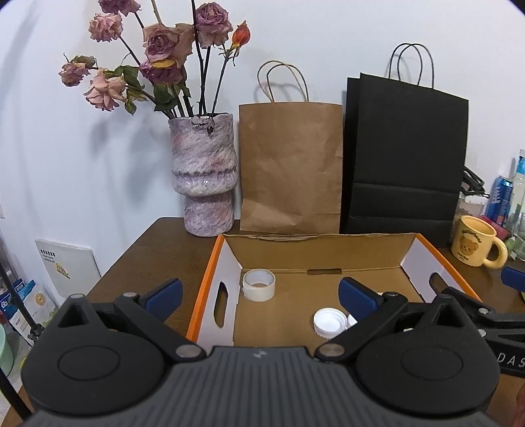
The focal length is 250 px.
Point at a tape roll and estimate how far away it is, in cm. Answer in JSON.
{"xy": [259, 280], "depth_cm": 33.8}
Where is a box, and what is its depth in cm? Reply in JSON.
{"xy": [308, 266], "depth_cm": 38.7}
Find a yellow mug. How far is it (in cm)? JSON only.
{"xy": [471, 227], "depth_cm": 37.8}
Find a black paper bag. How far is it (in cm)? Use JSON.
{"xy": [405, 132], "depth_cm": 36.9}
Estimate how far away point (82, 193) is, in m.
0.625
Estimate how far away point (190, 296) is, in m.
0.338
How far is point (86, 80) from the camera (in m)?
0.474
